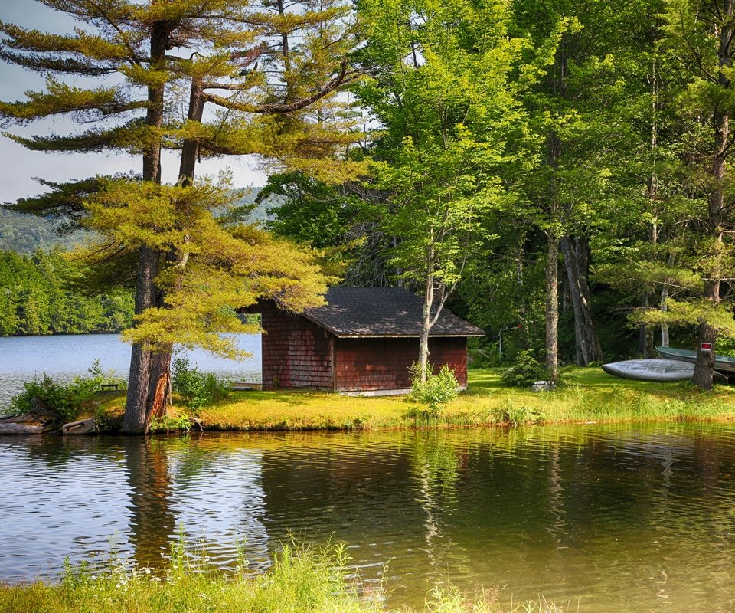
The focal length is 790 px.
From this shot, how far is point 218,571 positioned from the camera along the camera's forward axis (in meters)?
11.5

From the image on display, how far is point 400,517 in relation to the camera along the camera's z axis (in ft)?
50.4

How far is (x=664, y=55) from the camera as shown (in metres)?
36.8

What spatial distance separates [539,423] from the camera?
29.3 meters

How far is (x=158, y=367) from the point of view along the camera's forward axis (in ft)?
86.6

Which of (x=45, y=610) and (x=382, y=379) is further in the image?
(x=382, y=379)

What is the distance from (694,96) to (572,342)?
22.5 metres

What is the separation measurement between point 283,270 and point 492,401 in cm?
1005

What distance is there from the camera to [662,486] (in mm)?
18469

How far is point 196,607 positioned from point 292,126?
2255 centimetres

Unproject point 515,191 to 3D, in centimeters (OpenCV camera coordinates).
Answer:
(645, -499, 3431)

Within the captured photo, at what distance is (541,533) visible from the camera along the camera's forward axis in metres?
14.2

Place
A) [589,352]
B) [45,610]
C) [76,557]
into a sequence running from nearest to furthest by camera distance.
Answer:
[45,610]
[76,557]
[589,352]

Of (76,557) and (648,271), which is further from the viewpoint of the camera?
(648,271)

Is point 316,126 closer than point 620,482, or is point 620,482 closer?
point 620,482

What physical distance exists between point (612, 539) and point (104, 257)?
20.7m

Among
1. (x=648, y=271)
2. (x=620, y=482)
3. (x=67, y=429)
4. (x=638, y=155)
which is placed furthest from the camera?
(x=638, y=155)

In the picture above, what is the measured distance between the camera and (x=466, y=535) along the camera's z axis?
1409cm

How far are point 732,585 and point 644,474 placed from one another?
8.67 meters

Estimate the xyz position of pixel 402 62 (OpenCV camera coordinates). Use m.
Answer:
(1.48, -10.33, 33.38)

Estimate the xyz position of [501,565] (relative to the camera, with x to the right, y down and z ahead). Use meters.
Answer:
(2.09, 4.04, 12.31)

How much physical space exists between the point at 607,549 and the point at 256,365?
203ft

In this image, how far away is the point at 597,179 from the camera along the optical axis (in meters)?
34.3
